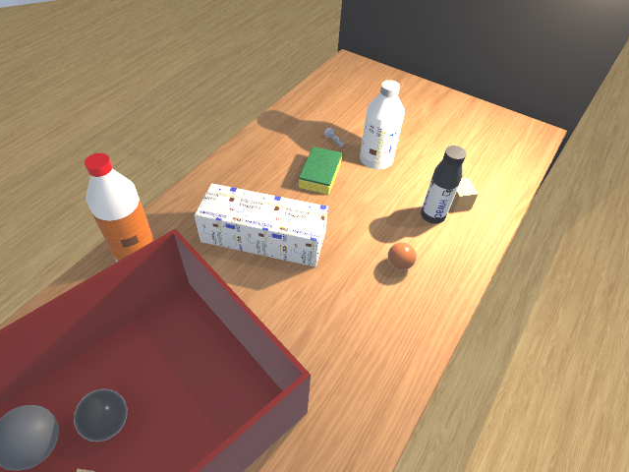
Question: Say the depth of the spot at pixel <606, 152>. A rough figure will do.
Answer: 229cm, roughly.

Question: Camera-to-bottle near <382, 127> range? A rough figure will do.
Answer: Maybe 78cm.

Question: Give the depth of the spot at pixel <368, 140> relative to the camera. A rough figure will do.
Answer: About 81cm.

